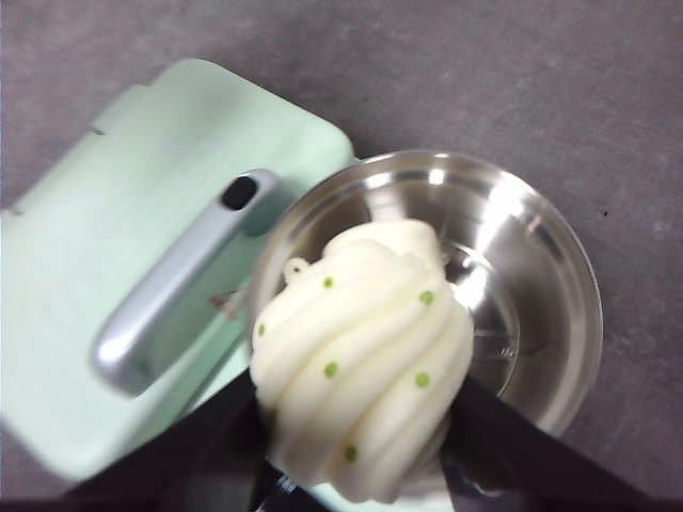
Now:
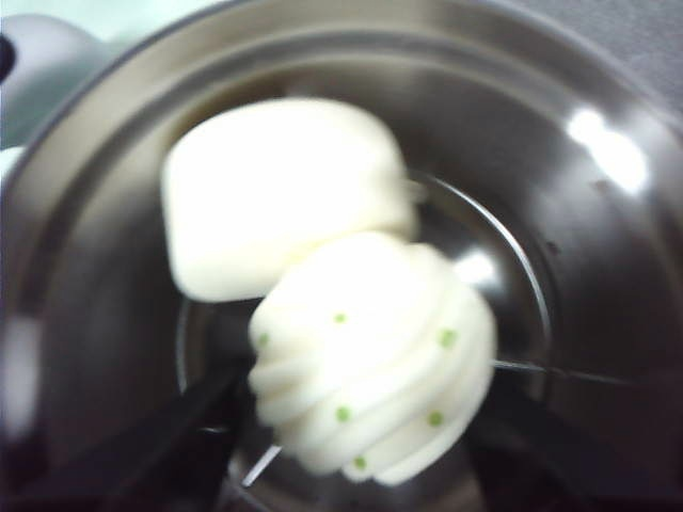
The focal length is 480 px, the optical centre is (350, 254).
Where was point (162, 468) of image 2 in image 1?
on the gripper
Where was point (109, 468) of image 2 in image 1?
on the gripper
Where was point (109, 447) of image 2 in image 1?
on the gripper
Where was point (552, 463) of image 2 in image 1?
on the gripper
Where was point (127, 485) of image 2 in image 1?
on the gripper
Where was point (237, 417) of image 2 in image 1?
on the gripper
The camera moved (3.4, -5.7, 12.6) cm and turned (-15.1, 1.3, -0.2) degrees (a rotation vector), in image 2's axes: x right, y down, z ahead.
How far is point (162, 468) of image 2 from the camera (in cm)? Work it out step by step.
In image 1: it moves with the camera, so can't triangulate
Depth ≈ 7.9 cm
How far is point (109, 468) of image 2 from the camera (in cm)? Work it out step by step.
In image 1: it moves with the camera, so can't triangulate
Depth ≈ 7.4 cm
